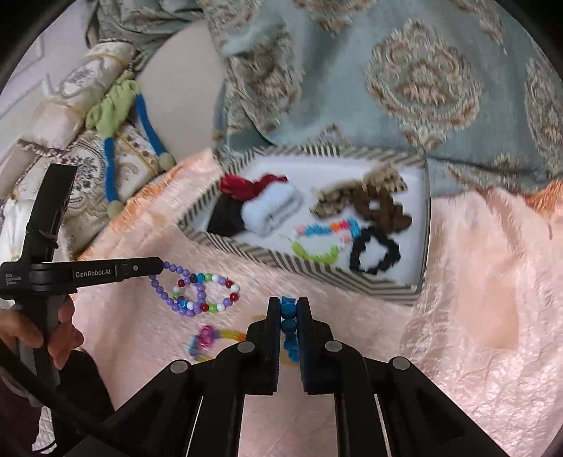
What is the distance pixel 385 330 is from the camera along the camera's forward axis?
16.5 cm

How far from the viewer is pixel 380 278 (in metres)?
0.163

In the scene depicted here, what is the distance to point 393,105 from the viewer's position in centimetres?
26.9

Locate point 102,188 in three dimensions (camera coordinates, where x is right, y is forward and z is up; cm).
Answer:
(-60.5, 51.7, 20.6)

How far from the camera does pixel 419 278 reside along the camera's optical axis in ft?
0.586

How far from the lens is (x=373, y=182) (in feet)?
0.834

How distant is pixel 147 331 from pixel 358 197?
306mm

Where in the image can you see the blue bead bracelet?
(290,318)

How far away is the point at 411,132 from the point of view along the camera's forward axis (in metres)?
0.275

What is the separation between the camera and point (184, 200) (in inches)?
16.66

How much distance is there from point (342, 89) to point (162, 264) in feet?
1.296

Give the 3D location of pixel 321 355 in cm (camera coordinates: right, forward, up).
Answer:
(1.5, 7.6, -4.1)

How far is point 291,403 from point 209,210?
31.2cm

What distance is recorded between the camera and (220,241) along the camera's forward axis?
0.853 ft

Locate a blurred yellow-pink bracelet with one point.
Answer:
[211,339]

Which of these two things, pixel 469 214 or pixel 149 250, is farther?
pixel 149 250

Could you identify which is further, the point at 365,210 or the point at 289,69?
the point at 289,69

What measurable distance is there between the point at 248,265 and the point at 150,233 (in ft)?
0.877

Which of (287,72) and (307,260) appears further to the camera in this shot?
(287,72)
